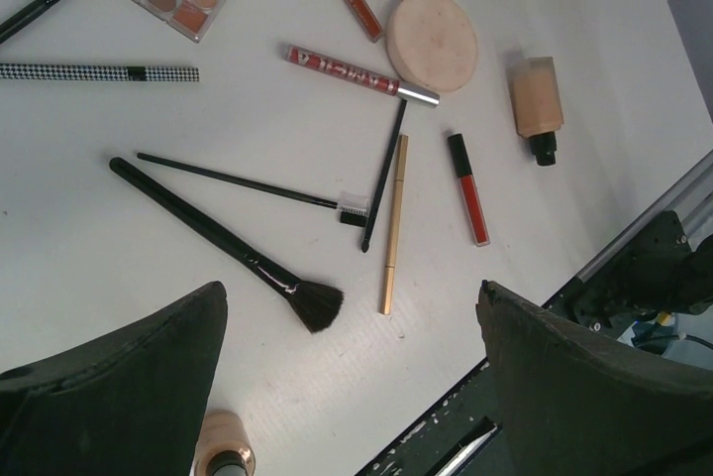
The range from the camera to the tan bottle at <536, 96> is 39 cm.
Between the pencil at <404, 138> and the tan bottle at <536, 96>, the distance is 14 cm.
